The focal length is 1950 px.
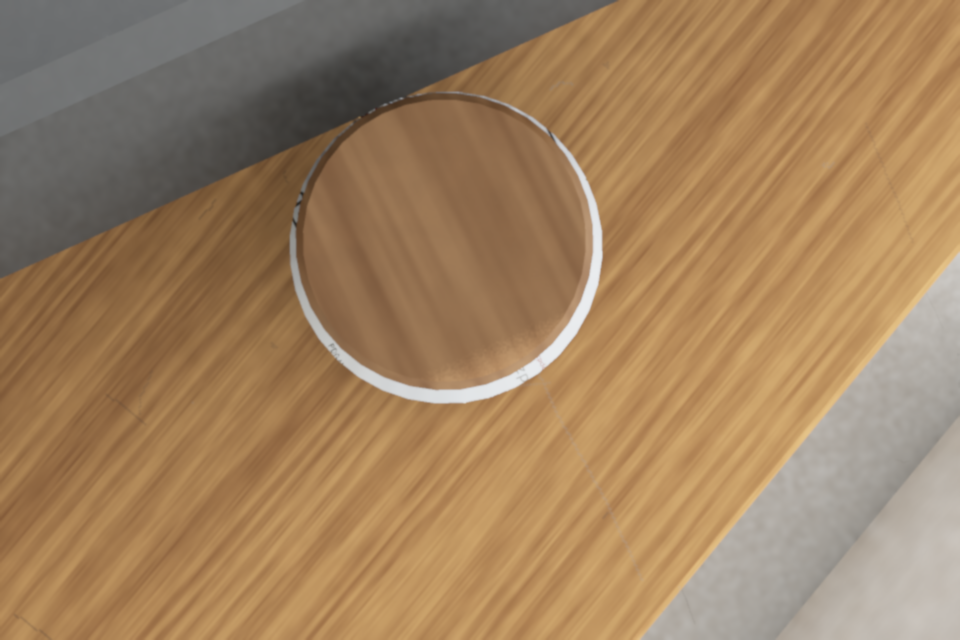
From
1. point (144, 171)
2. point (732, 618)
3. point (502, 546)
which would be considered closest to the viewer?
point (144, 171)

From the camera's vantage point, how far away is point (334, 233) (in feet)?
1.531

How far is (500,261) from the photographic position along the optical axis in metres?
0.466

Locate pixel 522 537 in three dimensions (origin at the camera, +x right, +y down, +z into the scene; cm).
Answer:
(1.2, 6.4, 57.2)

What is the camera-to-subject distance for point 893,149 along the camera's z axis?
22.72 inches

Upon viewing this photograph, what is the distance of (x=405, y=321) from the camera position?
18.34 inches

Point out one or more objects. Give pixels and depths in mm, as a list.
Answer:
- jar (445, 247): 467 mm

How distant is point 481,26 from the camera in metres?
0.522

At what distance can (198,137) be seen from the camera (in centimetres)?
49.9

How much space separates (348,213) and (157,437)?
13.8cm

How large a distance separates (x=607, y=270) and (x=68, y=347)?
0.160 metres

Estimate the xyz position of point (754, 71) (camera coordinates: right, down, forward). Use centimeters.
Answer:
(8.1, -7.4, 57.8)

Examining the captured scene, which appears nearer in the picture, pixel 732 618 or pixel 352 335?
pixel 352 335

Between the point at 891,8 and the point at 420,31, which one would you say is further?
the point at 891,8

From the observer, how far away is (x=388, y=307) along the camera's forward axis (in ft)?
1.529

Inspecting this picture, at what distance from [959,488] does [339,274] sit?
697mm

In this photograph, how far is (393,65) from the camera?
0.521 meters

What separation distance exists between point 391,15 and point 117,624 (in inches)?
8.42
